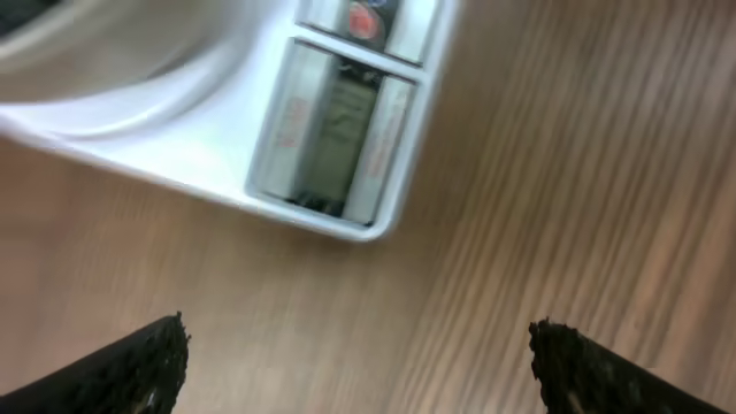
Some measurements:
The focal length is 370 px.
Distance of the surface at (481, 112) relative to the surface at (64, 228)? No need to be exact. It's about 21 cm.
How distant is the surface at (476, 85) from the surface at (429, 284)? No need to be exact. I get 10 cm.
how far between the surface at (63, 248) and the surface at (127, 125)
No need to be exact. It comes to 8 cm.
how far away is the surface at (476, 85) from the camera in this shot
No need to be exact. Maybe 18 cm.
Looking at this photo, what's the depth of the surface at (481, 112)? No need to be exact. That's 18 cm.
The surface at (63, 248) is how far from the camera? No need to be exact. It's roughly 18 cm from the lens.
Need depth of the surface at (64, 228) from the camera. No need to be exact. Roughly 18 cm.
